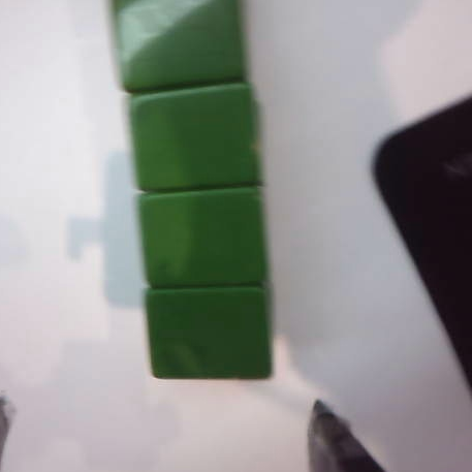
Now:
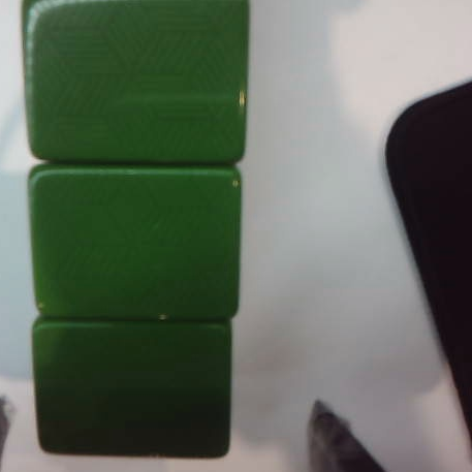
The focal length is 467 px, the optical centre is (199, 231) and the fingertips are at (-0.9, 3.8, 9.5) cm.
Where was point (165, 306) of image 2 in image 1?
[221, 275]
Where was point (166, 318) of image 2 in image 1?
[222, 284]
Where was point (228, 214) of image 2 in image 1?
[253, 216]
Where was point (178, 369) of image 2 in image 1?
[232, 317]
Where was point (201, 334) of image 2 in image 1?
[245, 293]
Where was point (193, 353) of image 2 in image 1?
[241, 306]
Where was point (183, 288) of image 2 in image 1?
[230, 264]
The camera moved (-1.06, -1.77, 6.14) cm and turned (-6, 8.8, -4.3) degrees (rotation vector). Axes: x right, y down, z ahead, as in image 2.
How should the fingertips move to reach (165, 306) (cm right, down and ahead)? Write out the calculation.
Match in image 1: (221, 275)
Lens distortion: small
Without the rotation = (221, 275) rotated by (6, -8.8, 4.3) degrees = (148, 225)
Disparity in y = 225 - 306 = -81 px
Pixels from centre = 225 - 231 = -6 px
Depth = (focal length * move down - pixels from centre * move ahead) / disparity = (467 * (-1.77) - (-6) * 6.14) / (-81) = (-826.59 - (-36.84)) / (-81) = -789.75 / (-81) = 9.8 cm
Right of the camera = (x - centre x) * depth / focal length = (165 - 199) * 9.8 / 467 = -0.7 cm
Down from the camera = (y - centre y) * depth / focal length = (306 - 231) * 9.8 / 467 = 1.6 cm
From the fingertips = (right, down, depth) - fingertips = (-0.7, 1.6, 9.8) - (-0.9, 3.8, 9.5) = (0.2, -2.2, 0.3) cm
Between the fingers? no
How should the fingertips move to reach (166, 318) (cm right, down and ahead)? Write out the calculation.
Match in image 1: (222, 284)
Lens distortion: small
Without the rotation = (222, 284) rotated by (6, -8.8, 4.3) degrees = (148, 234)
Disparity in y = 234 - 318 = -84 px
Pixels from centre = 234 - 231 = 3 px
Depth = (focal length * move down - pixels from centre * move ahead) / disparity = (467 * (-1.77) - 3 * 6.14) / (-84) = (-826.59 - 18.42) / (-84) = -845.01 / (-84) = 10.1 cm
Right of the camera = (x - centre x) * depth / focal length = (166 - 199) * 10.1 / 467 = -0.7 cm
Down from the camera = (y - centre y) * depth / focal length = (318 - 231) * 10.1 / 467 = 1.9 cm
From the fingertips = (right, down, depth) - fingertips = (-0.7, 1.9, 10.1) - (-0.9, 3.8, 9.5) = (0.2, -1.9, 0.6) cm
Between the fingers? maybe
